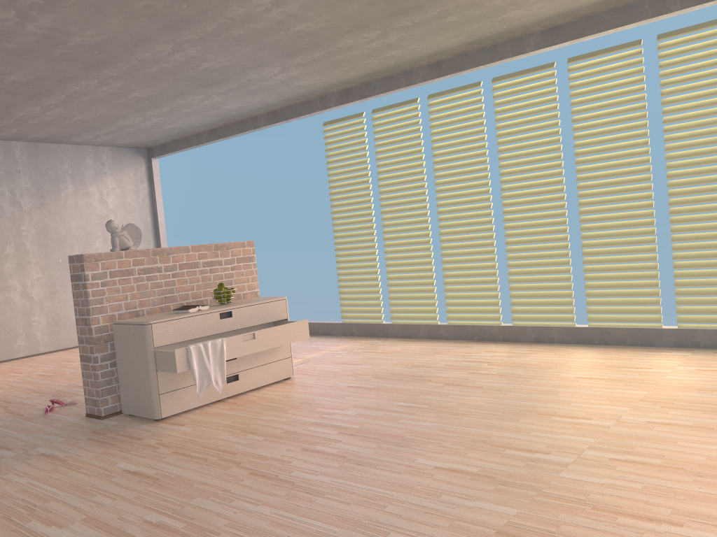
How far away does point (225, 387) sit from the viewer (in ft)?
13.6

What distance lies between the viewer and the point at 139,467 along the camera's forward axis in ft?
9.72

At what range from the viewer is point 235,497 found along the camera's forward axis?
2491 mm

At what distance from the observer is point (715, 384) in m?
3.44

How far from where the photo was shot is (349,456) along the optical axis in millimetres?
2835

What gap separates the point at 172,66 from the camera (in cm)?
485

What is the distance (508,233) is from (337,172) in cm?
199

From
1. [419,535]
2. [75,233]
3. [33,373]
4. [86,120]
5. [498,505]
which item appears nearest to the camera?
[419,535]

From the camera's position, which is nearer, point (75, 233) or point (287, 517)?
point (287, 517)

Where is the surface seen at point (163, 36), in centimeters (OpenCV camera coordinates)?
(-131, -156, 417)

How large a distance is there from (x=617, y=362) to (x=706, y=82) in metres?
2.00

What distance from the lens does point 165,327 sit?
3802mm

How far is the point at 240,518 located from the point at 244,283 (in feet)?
9.03

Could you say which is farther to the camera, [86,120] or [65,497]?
[86,120]

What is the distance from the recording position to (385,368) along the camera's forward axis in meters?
4.68

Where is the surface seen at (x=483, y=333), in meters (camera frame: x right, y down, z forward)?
(1.09, 0.56, 5.41)

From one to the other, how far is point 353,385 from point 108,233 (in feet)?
16.4

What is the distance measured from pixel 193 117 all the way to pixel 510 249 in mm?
3732

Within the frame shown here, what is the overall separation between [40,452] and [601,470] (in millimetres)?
2829

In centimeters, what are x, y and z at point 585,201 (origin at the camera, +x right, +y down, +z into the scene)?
(175, -52, 479)

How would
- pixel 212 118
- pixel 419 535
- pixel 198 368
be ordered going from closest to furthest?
pixel 419 535 → pixel 198 368 → pixel 212 118

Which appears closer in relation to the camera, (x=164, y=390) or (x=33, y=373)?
(x=164, y=390)

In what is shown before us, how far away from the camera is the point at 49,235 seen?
7328 millimetres
